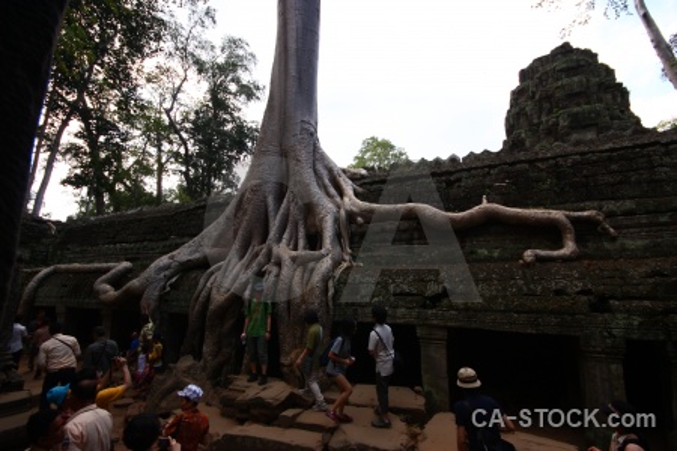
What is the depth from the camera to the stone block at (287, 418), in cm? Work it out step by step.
Opposite edges: (273, 423), (305, 409)
True size across the line of sight ≈ 31.8 cm
Size in pixels = √((305 - 273)² + (423 - 409)²) = 35 px
Focal length ≈ 370 px
Distance from the camera = focal length · true size / size in pixels = 370 · 31.8 / 35 = 336.2 cm
